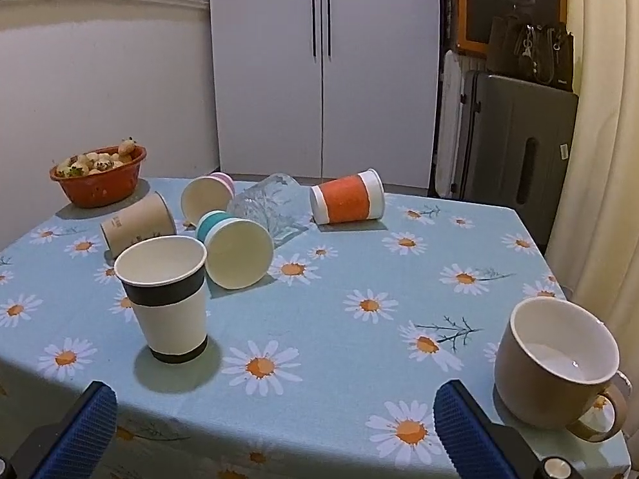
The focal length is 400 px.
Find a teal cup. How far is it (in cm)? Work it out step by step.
Location: (235, 249)
Opposite edges: (220, 285), (243, 218)
Apparent size = √((243 - 220)² + (285 - 218)²) = 71 px
Real size ≈ 7.4 cm
Distance from the camera = focal length · real size / apparent size = 400 · 7.4 / 71 = 41.7 cm
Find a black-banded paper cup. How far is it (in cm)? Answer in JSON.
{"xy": [167, 300], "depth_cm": 28.8}
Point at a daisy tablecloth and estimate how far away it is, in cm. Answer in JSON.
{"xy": [342, 338], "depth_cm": 35.1}
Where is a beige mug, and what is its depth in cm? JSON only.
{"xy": [558, 361], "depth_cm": 27.4}
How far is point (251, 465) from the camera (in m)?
0.28
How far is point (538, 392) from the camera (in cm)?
21.9
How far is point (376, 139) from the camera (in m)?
1.64
